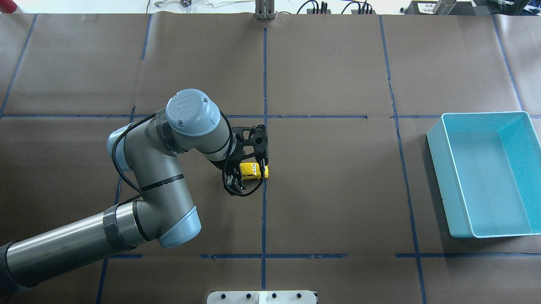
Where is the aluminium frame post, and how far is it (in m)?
(264, 9), 0.990 m
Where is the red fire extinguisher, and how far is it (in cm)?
(6, 6), 114.0 cm
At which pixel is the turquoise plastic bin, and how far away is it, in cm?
(487, 165), 83.9 cm
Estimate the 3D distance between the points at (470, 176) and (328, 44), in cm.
59.0
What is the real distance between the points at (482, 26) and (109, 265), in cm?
137.9
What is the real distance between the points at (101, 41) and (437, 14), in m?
1.169
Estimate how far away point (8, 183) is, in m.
0.814
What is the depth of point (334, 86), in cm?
93.8
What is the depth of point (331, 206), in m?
0.799
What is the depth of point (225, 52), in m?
0.979
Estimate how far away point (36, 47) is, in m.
0.981
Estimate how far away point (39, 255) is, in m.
0.454
